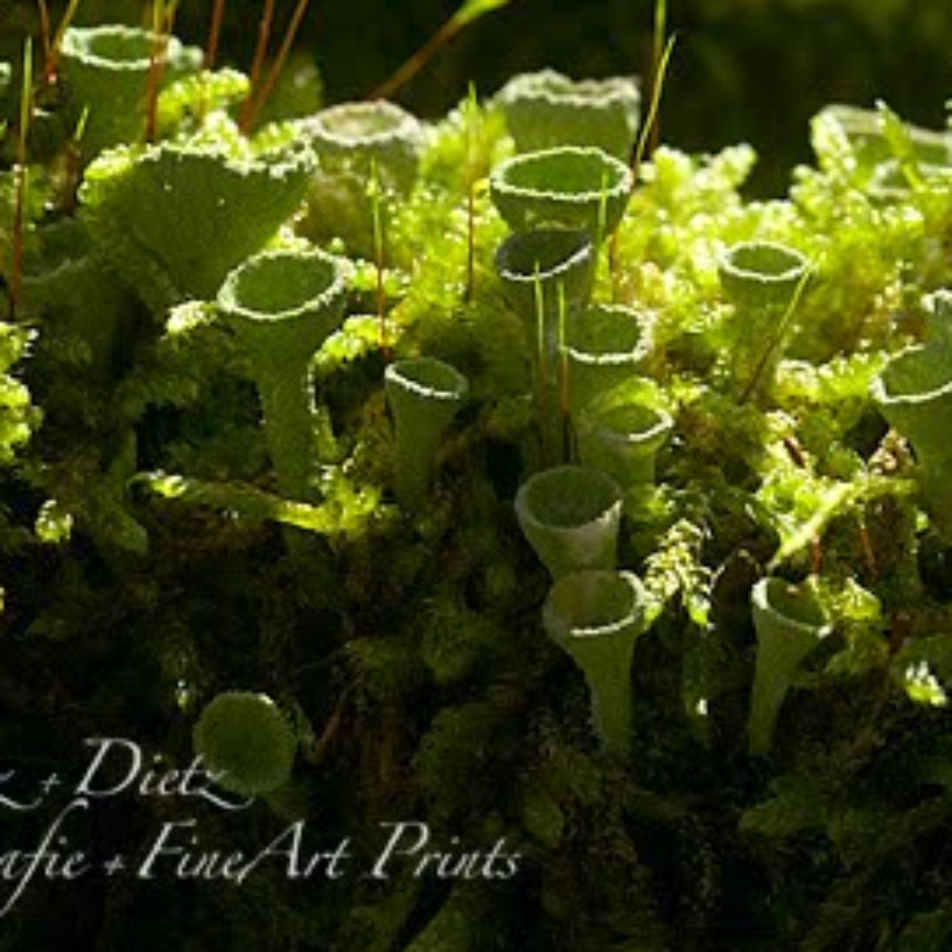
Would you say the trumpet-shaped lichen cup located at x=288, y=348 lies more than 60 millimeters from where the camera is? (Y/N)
Y
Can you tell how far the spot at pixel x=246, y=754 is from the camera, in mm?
143 millimeters
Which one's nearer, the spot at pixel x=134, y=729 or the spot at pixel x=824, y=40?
the spot at pixel x=134, y=729
